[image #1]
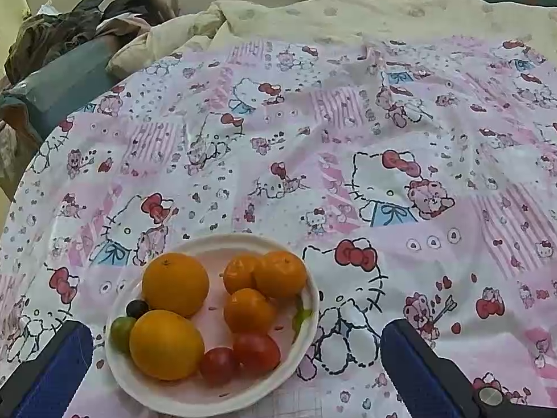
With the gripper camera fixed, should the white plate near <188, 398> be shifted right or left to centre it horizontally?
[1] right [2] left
1
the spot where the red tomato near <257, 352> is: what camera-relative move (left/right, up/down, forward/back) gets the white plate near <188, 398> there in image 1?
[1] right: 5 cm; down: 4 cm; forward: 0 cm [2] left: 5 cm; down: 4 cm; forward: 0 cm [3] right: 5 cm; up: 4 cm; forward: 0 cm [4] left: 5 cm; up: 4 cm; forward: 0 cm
3
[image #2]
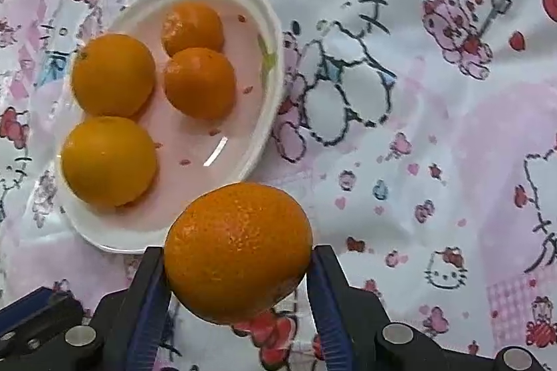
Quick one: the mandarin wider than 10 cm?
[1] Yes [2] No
2
